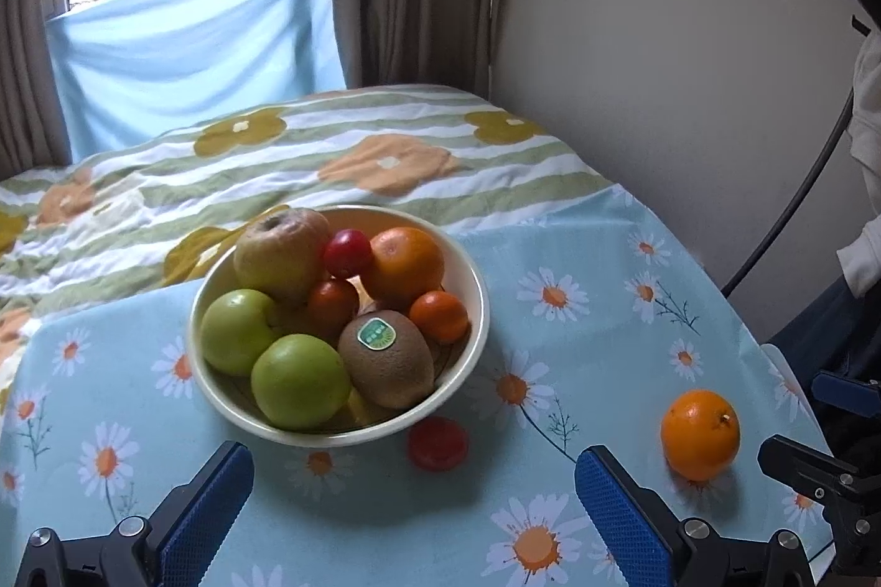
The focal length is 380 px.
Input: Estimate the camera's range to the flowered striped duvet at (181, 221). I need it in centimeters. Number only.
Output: 64.4
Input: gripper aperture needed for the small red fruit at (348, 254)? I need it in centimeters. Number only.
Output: 3.2
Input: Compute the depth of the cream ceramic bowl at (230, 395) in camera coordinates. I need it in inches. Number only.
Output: 8.2
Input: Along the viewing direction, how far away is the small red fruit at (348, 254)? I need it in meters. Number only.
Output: 0.228
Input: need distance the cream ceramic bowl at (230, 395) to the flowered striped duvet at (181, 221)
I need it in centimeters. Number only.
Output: 62.7
